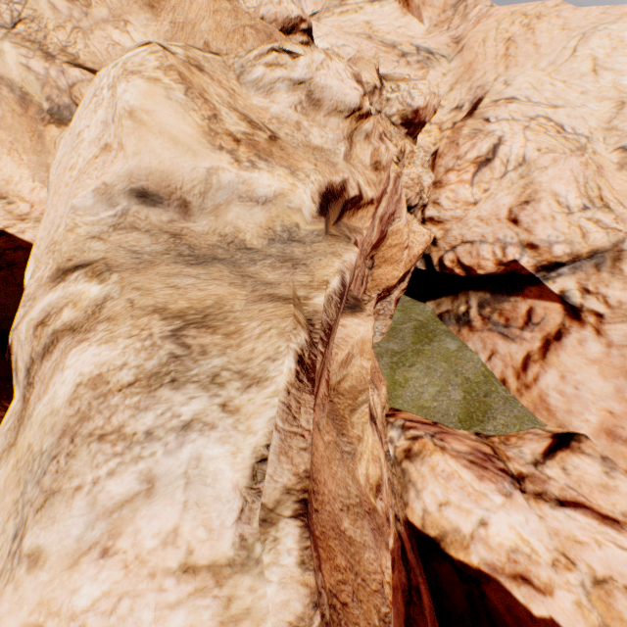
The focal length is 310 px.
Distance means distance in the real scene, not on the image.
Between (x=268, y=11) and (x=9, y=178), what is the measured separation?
13.4 metres

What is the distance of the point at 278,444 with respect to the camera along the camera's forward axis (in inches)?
70.0

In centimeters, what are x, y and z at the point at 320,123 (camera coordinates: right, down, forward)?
(14, -367, 607)

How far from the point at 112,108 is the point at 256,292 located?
360cm

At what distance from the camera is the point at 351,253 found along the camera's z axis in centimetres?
410

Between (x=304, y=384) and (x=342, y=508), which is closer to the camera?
(x=304, y=384)

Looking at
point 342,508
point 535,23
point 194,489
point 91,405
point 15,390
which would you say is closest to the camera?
point 194,489

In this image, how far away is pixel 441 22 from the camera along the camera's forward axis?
24766 millimetres

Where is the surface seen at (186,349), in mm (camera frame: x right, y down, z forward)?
(-783, 221, 1934)

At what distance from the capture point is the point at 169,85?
163 inches

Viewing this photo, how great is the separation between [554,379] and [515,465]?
368 cm

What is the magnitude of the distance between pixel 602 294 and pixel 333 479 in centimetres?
1240

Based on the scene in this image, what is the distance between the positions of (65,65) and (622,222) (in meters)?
19.4

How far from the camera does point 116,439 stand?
1691 mm

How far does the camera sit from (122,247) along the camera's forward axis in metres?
3.56

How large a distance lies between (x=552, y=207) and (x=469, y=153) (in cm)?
414

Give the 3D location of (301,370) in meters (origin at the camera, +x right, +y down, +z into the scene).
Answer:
(-0.08, 0.38, 2.08)

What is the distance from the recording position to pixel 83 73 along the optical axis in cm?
1001

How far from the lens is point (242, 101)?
17.8ft

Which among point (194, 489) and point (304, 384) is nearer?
point (194, 489)

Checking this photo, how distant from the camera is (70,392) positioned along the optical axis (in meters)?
1.88

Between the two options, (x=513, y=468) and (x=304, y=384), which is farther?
(x=513, y=468)

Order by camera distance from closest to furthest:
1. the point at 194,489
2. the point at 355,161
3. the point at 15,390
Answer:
the point at 194,489, the point at 15,390, the point at 355,161
